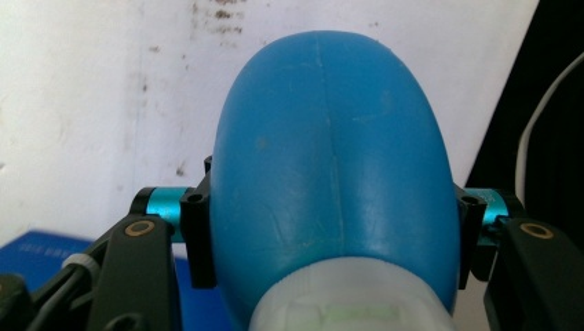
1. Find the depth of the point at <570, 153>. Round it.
33cm
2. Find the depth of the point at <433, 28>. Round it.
24cm
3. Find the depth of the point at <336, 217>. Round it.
6cm
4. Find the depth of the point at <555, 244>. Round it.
7cm
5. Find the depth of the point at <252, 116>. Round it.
8cm
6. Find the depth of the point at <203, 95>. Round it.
25cm
